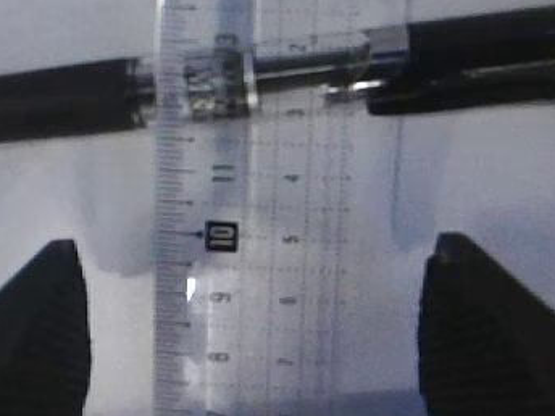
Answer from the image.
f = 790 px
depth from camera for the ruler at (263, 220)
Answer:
133 mm
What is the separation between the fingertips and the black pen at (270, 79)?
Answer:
28 mm
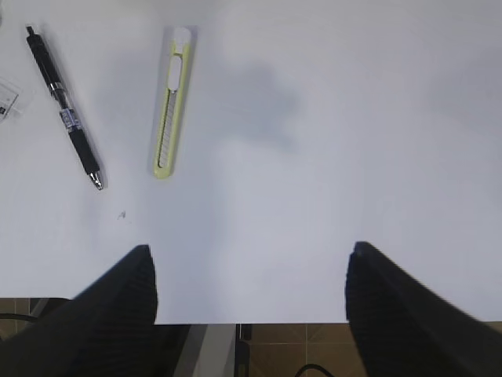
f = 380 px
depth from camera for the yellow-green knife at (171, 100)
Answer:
325 mm
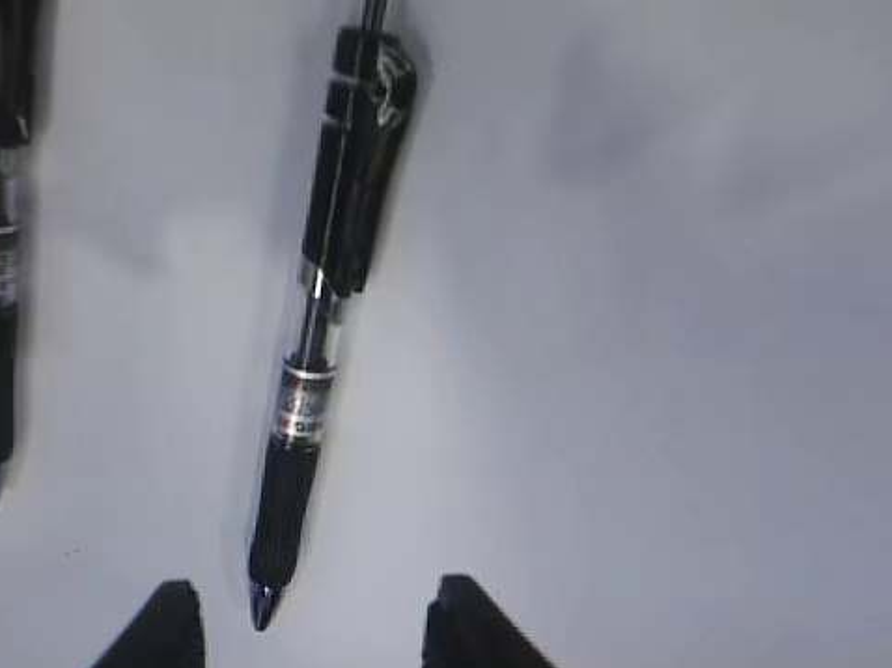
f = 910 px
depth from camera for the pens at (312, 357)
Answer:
189 mm
